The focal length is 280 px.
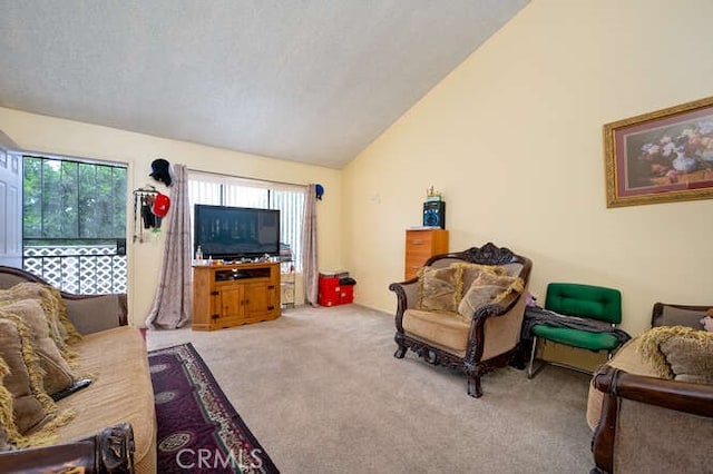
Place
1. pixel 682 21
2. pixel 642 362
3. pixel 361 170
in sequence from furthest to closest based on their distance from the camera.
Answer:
1. pixel 361 170
2. pixel 682 21
3. pixel 642 362

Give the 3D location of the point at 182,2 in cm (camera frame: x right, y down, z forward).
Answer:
(-139, -187, 227)

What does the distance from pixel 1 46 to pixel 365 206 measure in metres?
4.12

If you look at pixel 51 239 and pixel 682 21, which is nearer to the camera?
pixel 682 21

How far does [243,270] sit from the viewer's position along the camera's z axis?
3.87 meters

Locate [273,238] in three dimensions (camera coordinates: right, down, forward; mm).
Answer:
(-1280, 26, 4387)

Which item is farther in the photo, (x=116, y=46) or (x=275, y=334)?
(x=275, y=334)

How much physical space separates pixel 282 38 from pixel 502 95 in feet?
7.77

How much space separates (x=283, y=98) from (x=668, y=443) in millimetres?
3922

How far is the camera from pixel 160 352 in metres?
2.79

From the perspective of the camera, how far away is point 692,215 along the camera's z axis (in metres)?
2.06

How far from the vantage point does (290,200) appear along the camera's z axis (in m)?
4.95

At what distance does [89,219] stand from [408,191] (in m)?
4.35

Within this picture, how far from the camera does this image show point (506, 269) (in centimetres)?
273

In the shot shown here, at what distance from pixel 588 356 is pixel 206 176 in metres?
4.90

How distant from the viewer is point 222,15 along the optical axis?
2410 millimetres

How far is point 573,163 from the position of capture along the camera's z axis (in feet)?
8.62

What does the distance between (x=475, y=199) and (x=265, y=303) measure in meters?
3.07

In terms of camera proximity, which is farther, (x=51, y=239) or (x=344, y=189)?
(x=344, y=189)

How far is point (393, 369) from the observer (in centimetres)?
251

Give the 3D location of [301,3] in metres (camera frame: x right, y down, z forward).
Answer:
(-0.48, -2.02, 2.46)

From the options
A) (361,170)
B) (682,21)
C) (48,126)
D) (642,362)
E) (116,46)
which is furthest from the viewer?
(361,170)

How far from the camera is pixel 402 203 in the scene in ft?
13.9
